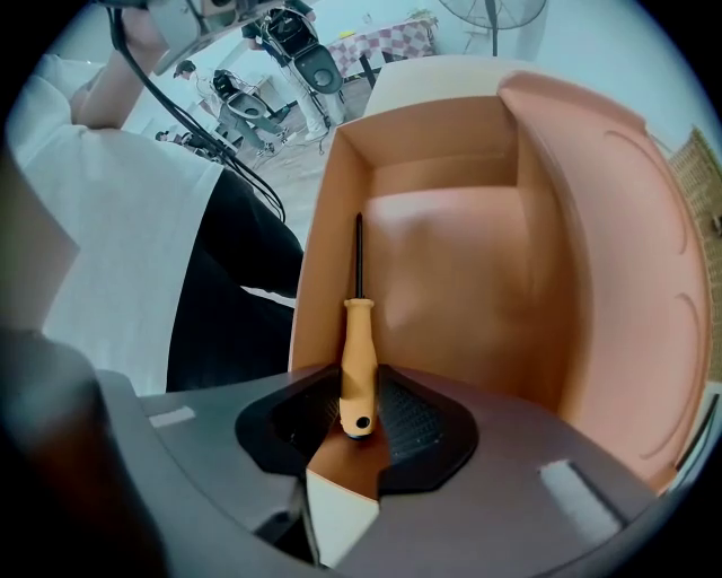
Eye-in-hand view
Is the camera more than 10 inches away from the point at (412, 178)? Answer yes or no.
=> No
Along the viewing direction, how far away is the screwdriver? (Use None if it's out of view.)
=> 4.0 inches
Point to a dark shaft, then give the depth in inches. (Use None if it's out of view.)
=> (359, 254), 5.2 inches
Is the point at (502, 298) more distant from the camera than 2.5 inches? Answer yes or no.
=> Yes
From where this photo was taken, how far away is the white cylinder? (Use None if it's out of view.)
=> None
